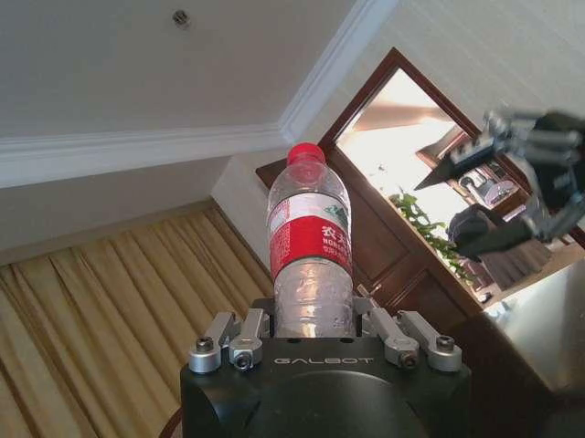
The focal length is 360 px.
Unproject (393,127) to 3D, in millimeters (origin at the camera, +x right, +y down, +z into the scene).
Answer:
(755, -729, 2725)

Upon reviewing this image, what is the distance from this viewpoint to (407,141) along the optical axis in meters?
2.692

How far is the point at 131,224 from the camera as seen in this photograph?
265.8 cm

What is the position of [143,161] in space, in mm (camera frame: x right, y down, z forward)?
(-885, -358, 2099)

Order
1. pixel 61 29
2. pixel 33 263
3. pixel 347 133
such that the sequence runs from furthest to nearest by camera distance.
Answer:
pixel 347 133 > pixel 33 263 > pixel 61 29

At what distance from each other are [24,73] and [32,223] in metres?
0.790

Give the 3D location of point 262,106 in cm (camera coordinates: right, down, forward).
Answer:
(-24.5, -91.6, 281.3)

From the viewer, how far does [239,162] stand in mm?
2605

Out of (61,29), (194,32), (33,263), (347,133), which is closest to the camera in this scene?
(61,29)

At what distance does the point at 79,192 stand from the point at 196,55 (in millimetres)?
992

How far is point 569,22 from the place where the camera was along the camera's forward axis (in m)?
1.943

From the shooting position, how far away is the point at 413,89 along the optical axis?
254.9cm

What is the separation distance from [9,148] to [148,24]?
876 mm

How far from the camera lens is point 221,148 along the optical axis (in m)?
2.562

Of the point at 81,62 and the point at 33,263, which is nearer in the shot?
the point at 81,62

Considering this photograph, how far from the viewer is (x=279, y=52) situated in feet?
7.905

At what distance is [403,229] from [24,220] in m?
2.374

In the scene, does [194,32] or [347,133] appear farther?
[347,133]

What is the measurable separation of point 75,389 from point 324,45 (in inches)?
107.78

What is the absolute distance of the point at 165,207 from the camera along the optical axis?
2644 millimetres

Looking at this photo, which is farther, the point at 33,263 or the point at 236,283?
the point at 236,283

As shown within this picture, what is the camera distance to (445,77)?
2349mm

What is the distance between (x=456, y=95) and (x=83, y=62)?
2.145 meters
